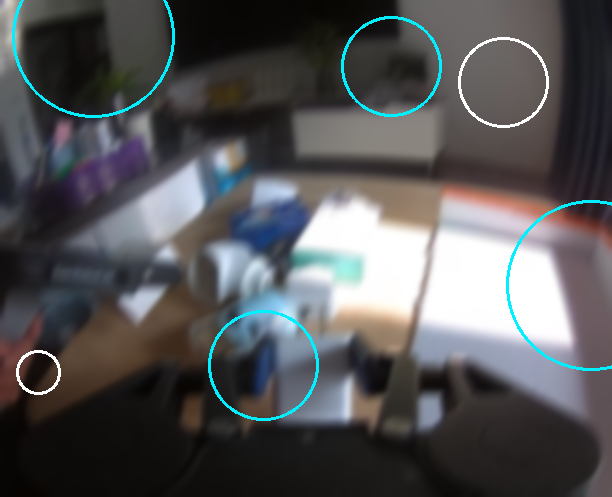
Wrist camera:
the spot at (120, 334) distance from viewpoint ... 9.6 inches
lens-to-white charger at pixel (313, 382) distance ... 4.6 inches
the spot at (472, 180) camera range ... 53.3 inches
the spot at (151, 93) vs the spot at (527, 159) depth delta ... 17.6 inches
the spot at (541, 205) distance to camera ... 14.5 inches
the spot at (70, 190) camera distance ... 15.7 inches
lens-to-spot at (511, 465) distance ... 1.3 inches
